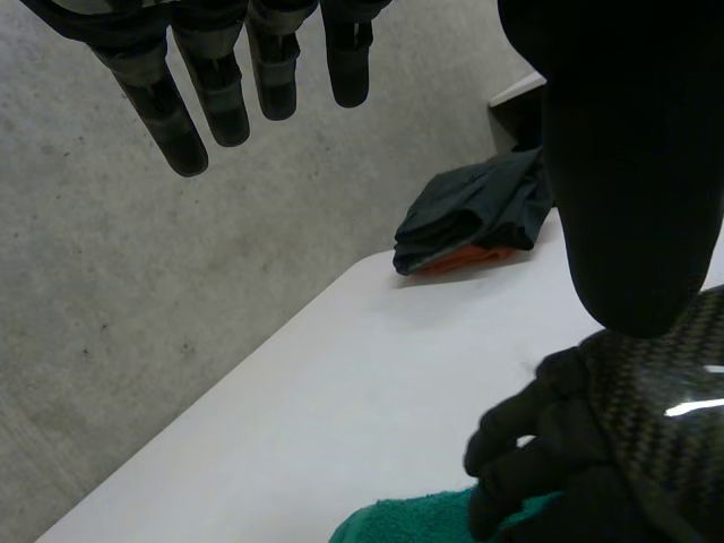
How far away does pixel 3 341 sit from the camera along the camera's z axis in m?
0.52

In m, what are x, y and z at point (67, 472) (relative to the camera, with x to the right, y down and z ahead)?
(-0.365, 0.243, 0.543)

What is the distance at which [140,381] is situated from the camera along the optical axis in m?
0.62

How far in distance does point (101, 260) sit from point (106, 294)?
48 mm

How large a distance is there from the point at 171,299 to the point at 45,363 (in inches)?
7.03

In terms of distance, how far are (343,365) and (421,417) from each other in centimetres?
17.7

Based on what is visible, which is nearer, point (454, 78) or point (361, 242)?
point (361, 242)

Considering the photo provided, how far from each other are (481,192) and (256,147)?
1.501 feet

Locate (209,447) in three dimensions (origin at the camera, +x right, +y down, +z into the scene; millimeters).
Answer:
(-179, 201, 515)

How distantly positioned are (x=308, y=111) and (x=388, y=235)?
34.2 centimetres

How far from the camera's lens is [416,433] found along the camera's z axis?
369 mm

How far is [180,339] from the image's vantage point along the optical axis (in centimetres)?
67.2

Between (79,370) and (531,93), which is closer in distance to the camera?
(79,370)

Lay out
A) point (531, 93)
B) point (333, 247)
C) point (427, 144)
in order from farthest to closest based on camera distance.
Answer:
point (531, 93) → point (427, 144) → point (333, 247)

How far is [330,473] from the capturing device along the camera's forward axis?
372 millimetres

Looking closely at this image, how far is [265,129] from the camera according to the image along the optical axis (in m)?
0.85

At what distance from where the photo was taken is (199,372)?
0.69 meters

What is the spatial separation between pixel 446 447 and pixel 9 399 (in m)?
0.51

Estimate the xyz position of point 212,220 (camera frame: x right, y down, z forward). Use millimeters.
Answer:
(-253, -93, 742)

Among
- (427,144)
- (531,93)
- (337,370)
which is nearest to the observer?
(337,370)

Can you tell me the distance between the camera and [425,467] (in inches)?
13.02

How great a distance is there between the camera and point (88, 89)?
0.63 metres
